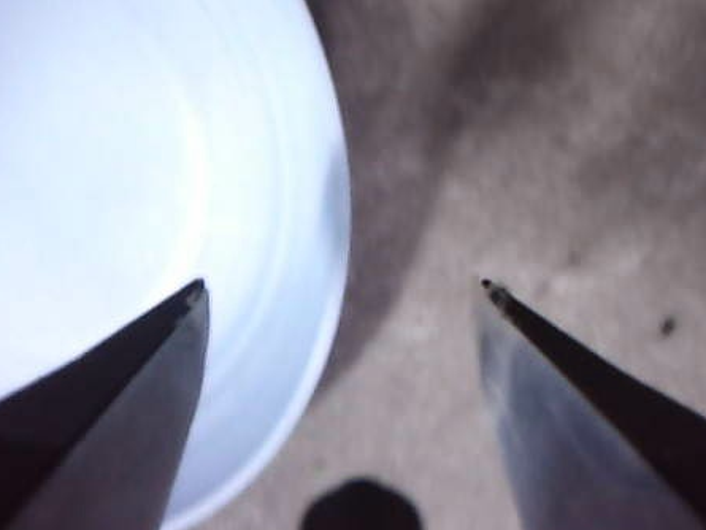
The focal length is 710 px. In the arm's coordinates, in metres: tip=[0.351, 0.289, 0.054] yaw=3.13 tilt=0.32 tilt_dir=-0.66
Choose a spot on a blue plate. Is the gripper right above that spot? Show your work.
Blue plate: pixel (37, 129)
Spot straight below the gripper: (391, 242)
Gap right in the picture ≈ -0.092 m
Gap up in the picture ≈ 0.023 m
Picture right, in the arm's axes = (cos(yaw), sin(yaw)) = (cos(3.13), sin(3.13)) = (-1.000, 0.012)
Picture up, in the arm's axes = (-sin(yaw), cos(yaw)) = (-0.012, -1.000)
Move = gap right · picture right + gap up · picture up = -0.092 · (-1.000, 0.012) + 0.023 · (-0.012, -1.000) = (0.092, -0.024) m
New position = tip + move = (0.351, 0.289) + (0.092, -0.024) = (0.443, 0.265) m
Distance to move = √(0.092² + (-0.024)²) = 0.095 m
Lined up (within 0.02 m)? 0.095 ≥ 0.02, so no
